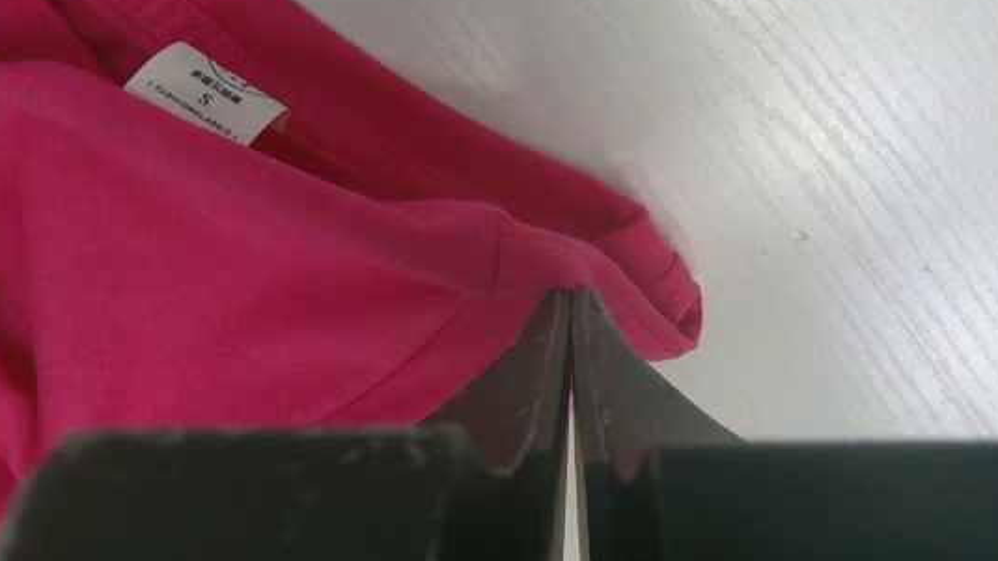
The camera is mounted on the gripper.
Q: On the screen, to get to the red cloth located at column 327, row 274, which vertical direction does the small white label need to take?
A: down
Q: Would moving the red cloth located at column 327, row 274 left or right bring it to the horizontal centre of the image?
A: right
Q: Is it left or right that the small white label needs to move in order to be horizontally centred in the image?
A: right
Q: In the robot's view, is the small white label wider than 0.03 meters? (yes/no)
A: No
